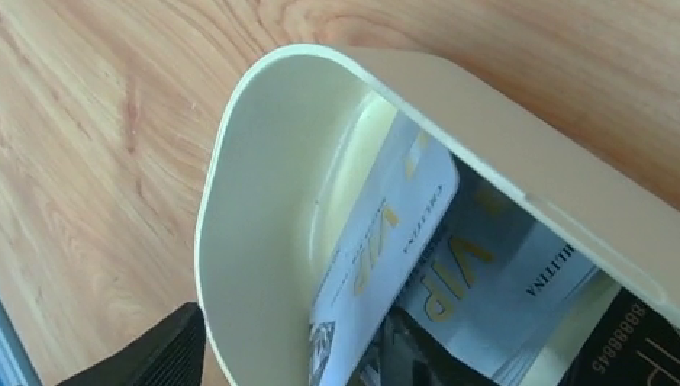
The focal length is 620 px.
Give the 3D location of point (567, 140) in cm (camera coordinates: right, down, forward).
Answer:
(4.6, -1.1, 13.0)

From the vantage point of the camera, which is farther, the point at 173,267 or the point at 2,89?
the point at 2,89

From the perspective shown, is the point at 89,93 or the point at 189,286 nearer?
the point at 189,286

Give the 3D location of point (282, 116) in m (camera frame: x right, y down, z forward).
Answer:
(-0.016, -0.020, 0.167)

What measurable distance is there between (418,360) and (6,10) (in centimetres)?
42.7

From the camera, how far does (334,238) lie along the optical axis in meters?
0.190

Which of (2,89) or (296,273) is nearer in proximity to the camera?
(296,273)

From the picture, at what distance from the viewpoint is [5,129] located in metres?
0.462

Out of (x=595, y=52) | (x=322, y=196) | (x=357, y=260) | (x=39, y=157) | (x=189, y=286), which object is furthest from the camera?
(x=39, y=157)

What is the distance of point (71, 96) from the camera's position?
1.161 feet

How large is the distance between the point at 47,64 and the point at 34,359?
25.6cm

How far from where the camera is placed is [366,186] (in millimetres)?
166

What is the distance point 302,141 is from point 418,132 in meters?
0.046

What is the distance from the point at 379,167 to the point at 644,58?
6.4cm

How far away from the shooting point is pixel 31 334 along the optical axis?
489 millimetres

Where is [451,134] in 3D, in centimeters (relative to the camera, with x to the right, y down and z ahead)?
(1.9, -1.0, 10.8)

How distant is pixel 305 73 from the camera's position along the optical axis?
0.509 feet

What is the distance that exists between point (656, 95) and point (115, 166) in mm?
266

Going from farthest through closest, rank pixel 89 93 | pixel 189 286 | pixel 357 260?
1. pixel 89 93
2. pixel 189 286
3. pixel 357 260

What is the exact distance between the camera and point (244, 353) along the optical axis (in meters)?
0.179

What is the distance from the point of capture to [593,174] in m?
0.118

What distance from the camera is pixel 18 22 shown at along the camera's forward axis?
40.5 centimetres

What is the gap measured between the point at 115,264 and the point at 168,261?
0.066 m
